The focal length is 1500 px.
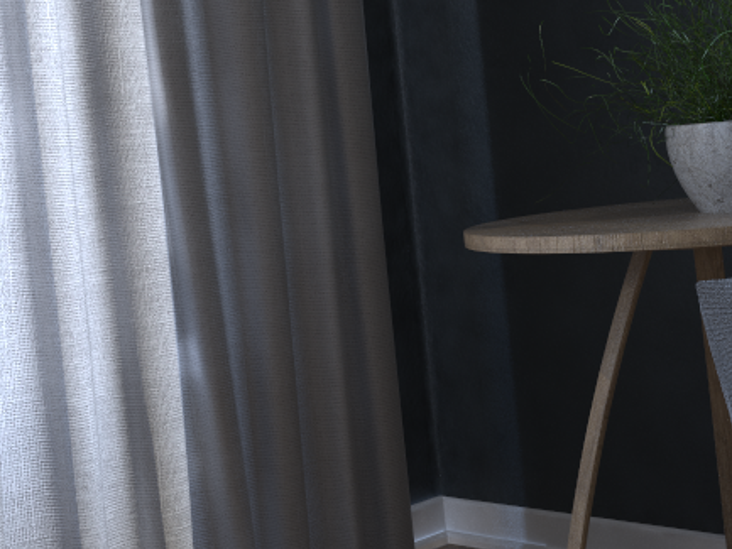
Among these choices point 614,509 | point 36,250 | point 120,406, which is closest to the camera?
point 36,250

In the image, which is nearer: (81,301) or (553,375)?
(81,301)

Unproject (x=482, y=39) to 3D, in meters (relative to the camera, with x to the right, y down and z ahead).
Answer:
(0.20, -0.40, 2.57)

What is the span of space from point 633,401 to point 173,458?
80cm

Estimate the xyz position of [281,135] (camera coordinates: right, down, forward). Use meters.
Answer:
(-0.13, -0.21, 2.25)

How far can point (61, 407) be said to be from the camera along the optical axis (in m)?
1.94

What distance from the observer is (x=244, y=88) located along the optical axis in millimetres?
2162

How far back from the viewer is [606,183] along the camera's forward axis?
2438 millimetres

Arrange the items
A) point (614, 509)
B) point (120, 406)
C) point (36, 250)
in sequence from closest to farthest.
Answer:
point (36, 250), point (120, 406), point (614, 509)

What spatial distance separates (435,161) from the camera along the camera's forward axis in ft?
8.80

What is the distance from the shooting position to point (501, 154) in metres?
2.58

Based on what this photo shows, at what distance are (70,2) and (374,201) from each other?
604mm

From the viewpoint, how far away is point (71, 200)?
1.95m

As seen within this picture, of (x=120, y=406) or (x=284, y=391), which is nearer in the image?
(x=120, y=406)

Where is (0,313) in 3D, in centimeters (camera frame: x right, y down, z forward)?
(-47, 5, 192)

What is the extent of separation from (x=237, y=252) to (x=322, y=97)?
27 cm

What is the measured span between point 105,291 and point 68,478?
0.26 metres

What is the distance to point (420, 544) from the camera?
2.71 metres

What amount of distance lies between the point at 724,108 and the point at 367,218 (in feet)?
2.47

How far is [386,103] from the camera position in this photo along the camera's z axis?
269 centimetres

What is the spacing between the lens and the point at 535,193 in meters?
2.54

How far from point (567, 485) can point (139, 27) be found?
3.60 feet
